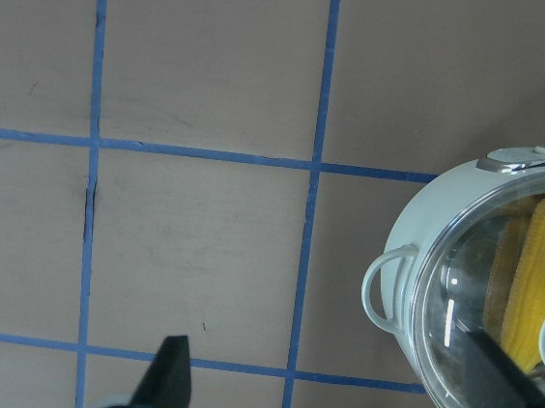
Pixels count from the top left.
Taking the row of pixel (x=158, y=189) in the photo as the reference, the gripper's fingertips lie below it.
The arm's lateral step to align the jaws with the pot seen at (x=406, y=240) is 0.09 m to the right.
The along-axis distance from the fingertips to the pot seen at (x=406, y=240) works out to 0.23 m.
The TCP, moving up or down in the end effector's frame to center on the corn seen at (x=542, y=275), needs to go 0.05 m down.
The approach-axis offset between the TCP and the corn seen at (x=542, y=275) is 0.23 m.
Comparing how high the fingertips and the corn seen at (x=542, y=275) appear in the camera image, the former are lower.
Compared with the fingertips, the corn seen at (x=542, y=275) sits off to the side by 0.21 m to the right.
